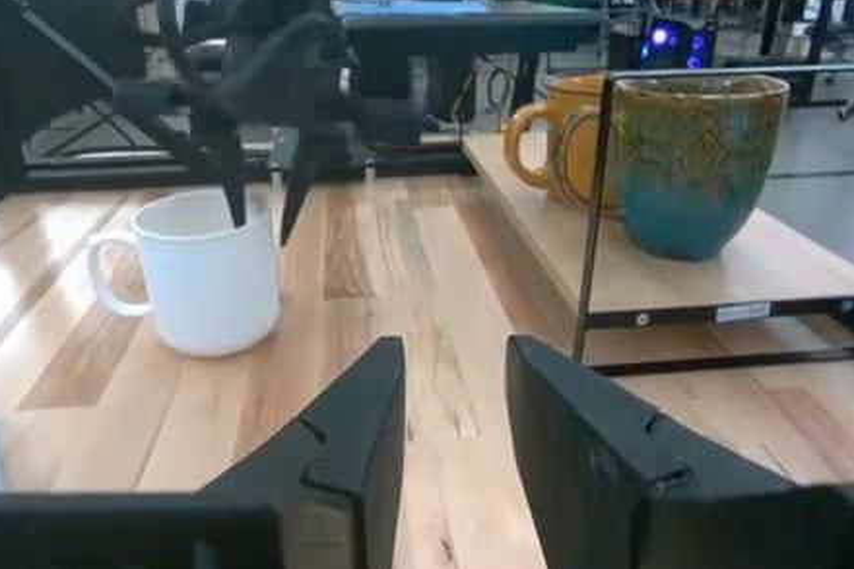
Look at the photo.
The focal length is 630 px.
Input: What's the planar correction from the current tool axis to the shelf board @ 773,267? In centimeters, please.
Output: Aligning the claw with the shelf board @ 773,267 in the tool frame takes 24.3 centimetres to the right and 10.2 centimetres down.
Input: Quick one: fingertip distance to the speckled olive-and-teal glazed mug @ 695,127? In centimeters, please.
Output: 33.1 centimetres, roughly.
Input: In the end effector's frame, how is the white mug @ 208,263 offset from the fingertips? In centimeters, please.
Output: The fingertips will meet the white mug @ 208,263 after a gripper-frame move of 12.0 centimetres to the left, 8.2 centimetres down and 25.0 centimetres forward.
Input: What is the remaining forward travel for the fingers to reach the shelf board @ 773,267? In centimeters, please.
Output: 29.4 centimetres.
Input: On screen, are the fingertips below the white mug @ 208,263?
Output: Yes.
